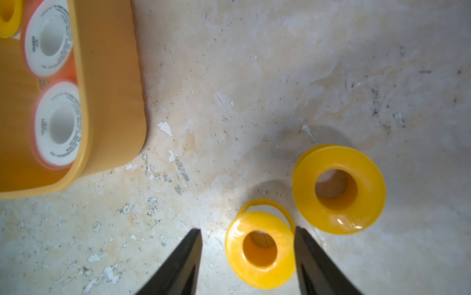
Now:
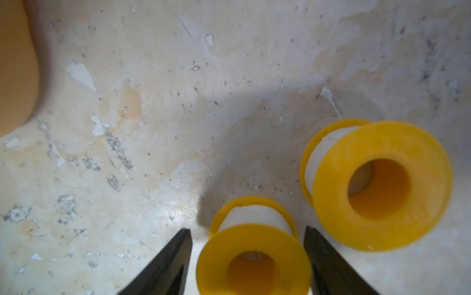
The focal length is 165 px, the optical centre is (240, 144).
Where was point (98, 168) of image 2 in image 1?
[170, 180]
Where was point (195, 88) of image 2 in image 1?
[224, 131]
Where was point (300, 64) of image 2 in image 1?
[286, 112]
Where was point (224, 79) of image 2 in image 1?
[241, 124]
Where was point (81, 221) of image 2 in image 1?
[159, 214]
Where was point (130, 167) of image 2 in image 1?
[188, 179]
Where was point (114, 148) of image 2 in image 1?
[179, 168]
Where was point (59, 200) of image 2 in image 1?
[148, 201]
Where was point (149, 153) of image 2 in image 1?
[198, 171]
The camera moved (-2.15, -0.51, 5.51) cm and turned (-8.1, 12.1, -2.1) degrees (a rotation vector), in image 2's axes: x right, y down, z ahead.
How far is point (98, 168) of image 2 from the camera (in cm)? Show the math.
In image 1: (170, 180)
Lens distortion: small
Corrected for the turn = (170, 180) rotated by (8.1, -12.1, 2.1) degrees = (125, 155)
Shift in x = 125 - 98 = 27 px
Pixels from centre = 125 - 240 = -115 px
Depth = (focal length * move right - pixels from centre * move ahead) / shift = (165 * (-2.15) - (-115) * 5.51) / 27 = (-354.75 - (-633.65)) / 27 = 278.9 / 27 = 10.3 cm
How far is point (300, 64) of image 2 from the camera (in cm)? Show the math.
In image 1: (286, 112)
Lens distortion: small, but non-square pixels can throw off triangulation
Estimated depth: about 8.9 cm
